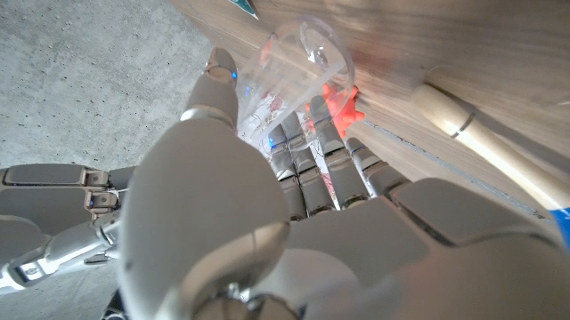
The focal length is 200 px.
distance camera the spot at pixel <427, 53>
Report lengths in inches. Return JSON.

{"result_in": 4.8}

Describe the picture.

A grey robot hand reaches over a wooden surface with a clear plastic container, an orange-red object and a pale wooden handle, with a grey concrete-like surface beyond.

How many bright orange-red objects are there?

There is one bright orange-red object.

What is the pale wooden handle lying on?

The wooden surface

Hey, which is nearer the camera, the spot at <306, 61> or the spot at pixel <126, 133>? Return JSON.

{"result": "spot at <306, 61>"}

